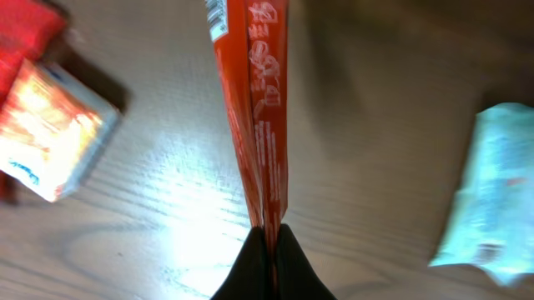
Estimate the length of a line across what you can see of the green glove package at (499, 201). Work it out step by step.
Actual size ≈ 12.1 cm
Opposite edges: (481, 269), (526, 106)
Apparent size = √((526 - 481)² + (269 - 106)²) = 169 px
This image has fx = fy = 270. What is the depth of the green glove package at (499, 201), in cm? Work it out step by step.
Distance from the camera = focal length · actual size / apparent size = 270 · 12.1 / 169 = 19.3 cm
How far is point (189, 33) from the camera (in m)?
0.17
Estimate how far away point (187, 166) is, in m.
0.20
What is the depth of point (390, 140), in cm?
19.0
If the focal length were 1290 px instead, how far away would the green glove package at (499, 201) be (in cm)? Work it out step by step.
Distance from the camera = focal length · actual size / apparent size = 1290 · 12.1 / 169 = 92.4 cm
